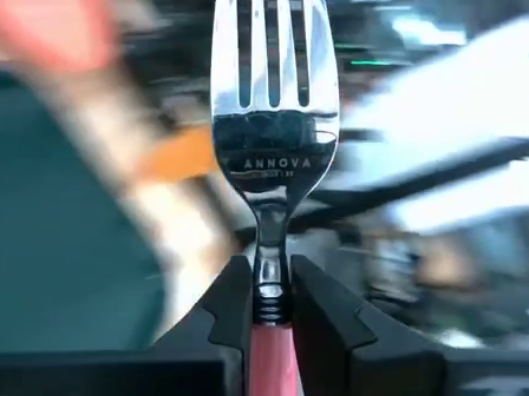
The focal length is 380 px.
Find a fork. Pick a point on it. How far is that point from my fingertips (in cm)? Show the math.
Where the fingertips would meet: pixel (269, 274), depth: about 11.0 cm
Fork: pixel (275, 140), depth: about 9.7 cm
Forward = object depth - fingertip depth = 9.7 - 11.0 = -1.3 cm
Right of the fingertips: about 0.1 cm
Down from the fingertips: about -3.6 cm
Distance = sqrt(forward^2 + right^2 + down^2) = sqrt((-1.3)^2 + 0.1^2 + (-3.6)^2) = 3.8 cm
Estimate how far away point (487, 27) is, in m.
2.12
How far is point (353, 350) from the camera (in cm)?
6.0
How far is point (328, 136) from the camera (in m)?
0.10
